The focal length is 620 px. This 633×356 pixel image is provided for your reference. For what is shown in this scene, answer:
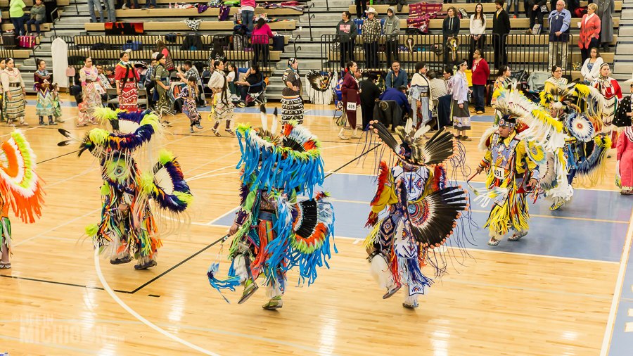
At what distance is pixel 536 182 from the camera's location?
6.41 m

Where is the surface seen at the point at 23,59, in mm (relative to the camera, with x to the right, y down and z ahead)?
(-9821, -3973, 20672)

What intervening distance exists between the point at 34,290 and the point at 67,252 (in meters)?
0.99

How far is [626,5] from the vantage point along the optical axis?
52.3ft

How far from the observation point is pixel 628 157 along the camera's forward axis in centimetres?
804

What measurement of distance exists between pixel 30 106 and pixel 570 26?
1466cm

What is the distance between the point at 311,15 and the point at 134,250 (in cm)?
1453

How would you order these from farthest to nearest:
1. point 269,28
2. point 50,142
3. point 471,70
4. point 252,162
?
point 269,28
point 471,70
point 50,142
point 252,162

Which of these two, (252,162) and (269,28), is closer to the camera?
(252,162)

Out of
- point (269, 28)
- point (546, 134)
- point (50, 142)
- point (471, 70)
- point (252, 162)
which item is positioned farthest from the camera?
point (269, 28)

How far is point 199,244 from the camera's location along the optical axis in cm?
672

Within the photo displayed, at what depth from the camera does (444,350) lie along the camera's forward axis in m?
4.44

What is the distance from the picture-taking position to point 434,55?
50.8ft

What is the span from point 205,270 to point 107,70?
1203cm

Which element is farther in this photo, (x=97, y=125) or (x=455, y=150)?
(x=97, y=125)

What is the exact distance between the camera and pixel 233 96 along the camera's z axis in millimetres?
15727

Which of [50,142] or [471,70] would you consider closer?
[50,142]

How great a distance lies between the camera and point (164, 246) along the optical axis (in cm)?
670

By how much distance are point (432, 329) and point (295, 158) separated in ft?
5.55

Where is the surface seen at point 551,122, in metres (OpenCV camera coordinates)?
(2.52, -0.60, 6.59)

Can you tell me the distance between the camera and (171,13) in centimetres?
2055

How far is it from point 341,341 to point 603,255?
3.21m

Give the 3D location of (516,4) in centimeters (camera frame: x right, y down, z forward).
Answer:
(537, -465, 1655)
